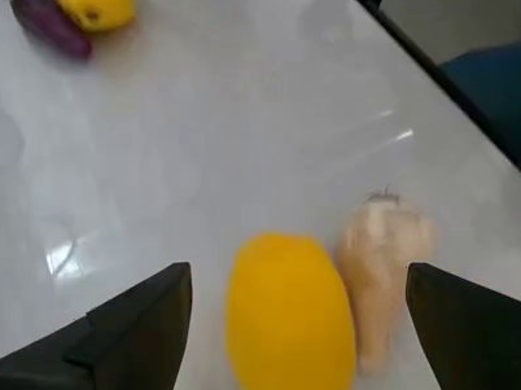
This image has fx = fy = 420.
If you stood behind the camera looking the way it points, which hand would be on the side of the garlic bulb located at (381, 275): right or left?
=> right
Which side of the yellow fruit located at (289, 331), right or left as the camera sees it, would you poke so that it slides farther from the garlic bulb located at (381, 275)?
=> right
